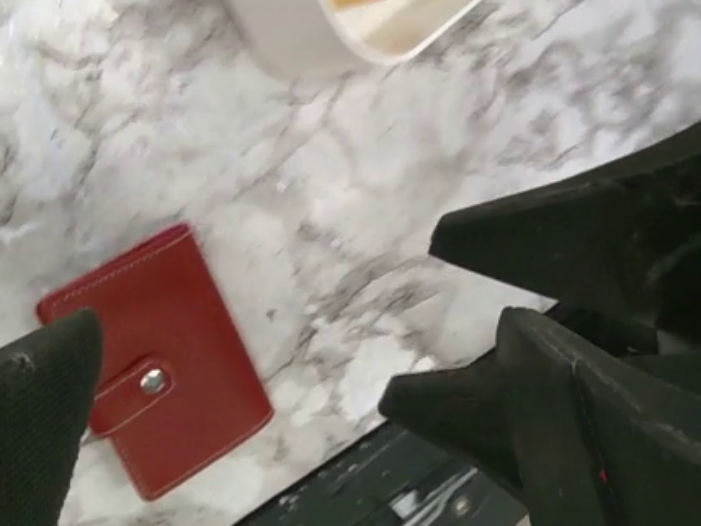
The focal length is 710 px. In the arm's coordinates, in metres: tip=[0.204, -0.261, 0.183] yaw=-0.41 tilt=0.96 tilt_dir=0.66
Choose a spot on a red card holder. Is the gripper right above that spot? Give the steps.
Red card holder: at (180, 409)
Spot straight below the gripper: (64, 252)
Error right in the picture ~ 0.043 m
Error up in the picture ~ -0.071 m
Picture right, in the arm's axes = (cos(yaw), sin(yaw)) = (cos(-0.41), sin(-0.41)) = (0.917, -0.399)
Picture up, in the arm's axes = (-sin(yaw), cos(yaw)) = (0.399, 0.917)
Move = error right * picture right + error up * picture up = 0.043 * (0.917, -0.399) + (-0.071) * (0.399, 0.917) = (0.011, -0.082) m
Goal = tip + move = (0.204, -0.261) + (0.011, -0.082) = (0.215, -0.343) m
Length of the move = sqrt(0.011**2 + (-0.082)**2) = 0.083 m
Lined up (within 0.02 m)? 0.083 >= 0.02, so no
